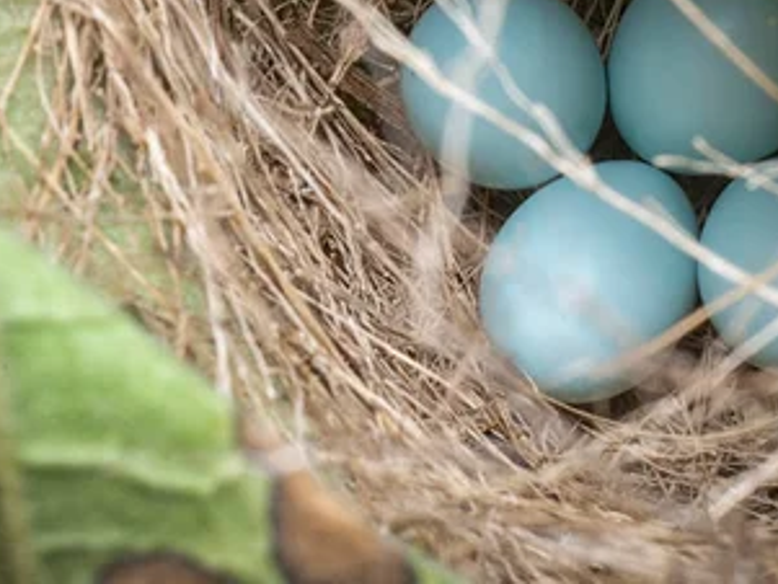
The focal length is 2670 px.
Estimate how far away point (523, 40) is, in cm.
21.4
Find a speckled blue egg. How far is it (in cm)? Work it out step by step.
Pixel: (588, 282)
Opposite edges: (528, 375), (660, 171)
Size in pixels = √((660 - 528)² + (375 - 171)²) = 243 px
True size ≈ 1.9 cm
Distance = focal length · true size / size in pixels = 2670 · 1.9 / 243 = 20.9 cm
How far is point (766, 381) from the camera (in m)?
0.21
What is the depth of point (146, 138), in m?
0.19
